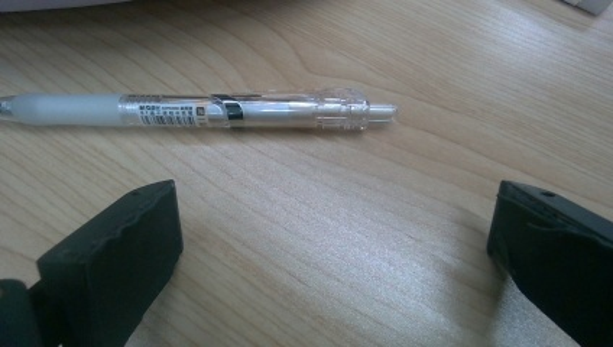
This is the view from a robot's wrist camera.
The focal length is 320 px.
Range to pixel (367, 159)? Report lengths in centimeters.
11.0 centimetres
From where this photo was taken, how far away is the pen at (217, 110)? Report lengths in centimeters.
10.8 centimetres
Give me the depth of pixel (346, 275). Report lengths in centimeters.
9.3 centimetres
